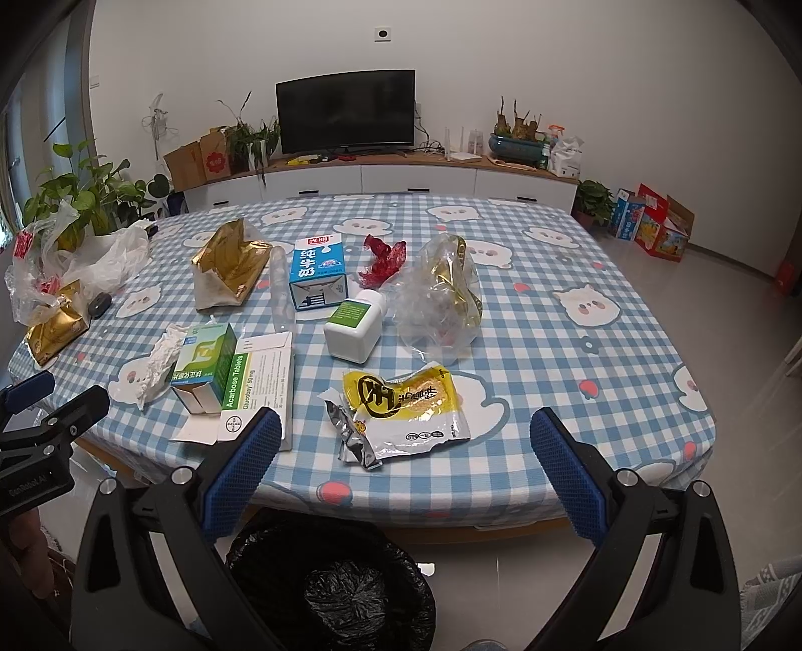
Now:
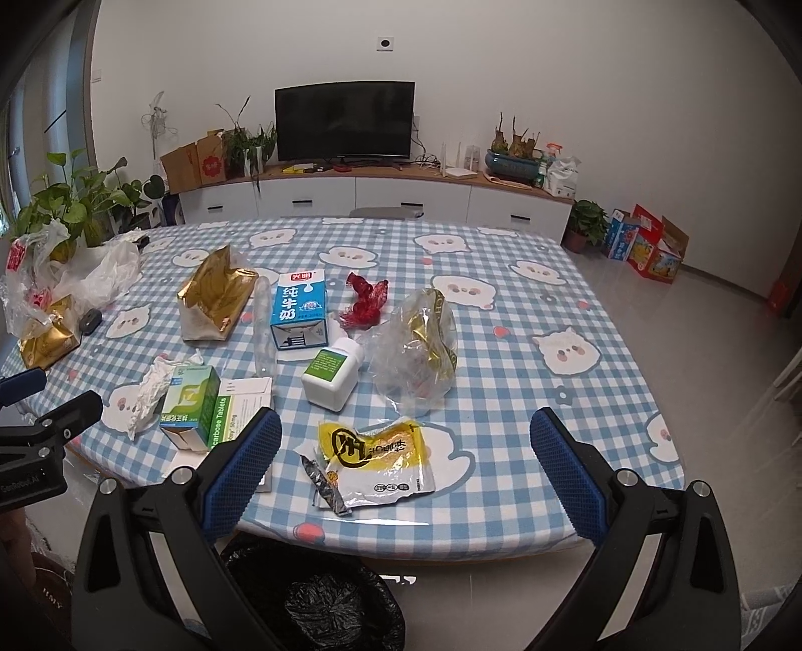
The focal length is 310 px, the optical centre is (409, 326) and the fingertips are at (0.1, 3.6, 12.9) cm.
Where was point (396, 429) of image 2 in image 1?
[426, 375]
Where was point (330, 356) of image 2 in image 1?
[352, 306]
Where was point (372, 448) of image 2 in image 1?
[401, 395]
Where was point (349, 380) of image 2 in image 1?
[373, 330]
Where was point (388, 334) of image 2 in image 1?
[412, 281]
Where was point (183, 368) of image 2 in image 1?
[197, 328]
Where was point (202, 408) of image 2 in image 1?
[217, 364]
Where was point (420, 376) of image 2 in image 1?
[447, 322]
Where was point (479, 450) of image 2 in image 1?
[512, 396]
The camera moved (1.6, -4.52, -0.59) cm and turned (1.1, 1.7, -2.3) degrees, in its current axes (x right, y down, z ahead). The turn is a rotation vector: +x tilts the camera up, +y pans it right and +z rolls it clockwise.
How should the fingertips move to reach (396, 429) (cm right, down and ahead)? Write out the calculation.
Match in image 1: (426, 375)
Lens distortion: too large to triangulate
Estimated depth ≈ 26.6 cm
Right of the camera ≈ -1.1 cm
Down from the camera ≈ 9.3 cm
Offset = (right, down, depth) − fingertips = (-1.1, 9.3, 26.6) − (0.1, 3.6, 12.9) = (-1.2, 5.7, 13.7) cm
Between the fingers? no
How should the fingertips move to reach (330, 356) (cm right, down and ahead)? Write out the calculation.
Match in image 1: (352, 306)
Lens distortion: small
Corrected for the turn = (352, 306) rotated by (-1.1, -1.7, 2.3) degrees = (343, 309)
Shift in y = 309 − 356 = -47 px
Pixels from centre = 309 − 326 = -17 px
Depth = (focal length × move down − pixels from centre × move ahead) / shift = (310 × (-4.52) − (-17) × (-0.59)) / (-47) = (-1401.2 − 10.03) / (-47) = -1411.23 / (-47) = 30.0 cm
Right of the camera ≈ -7.8 cm
Down from the camera ≈ 3.1 cm
Offset = (right, down, depth) − fingertips = (-7.8, 3.1, 30.0) − (0.1, 3.6, 12.9) = (-7.9, -0.5, 17.1) cm
Between the fingers? no
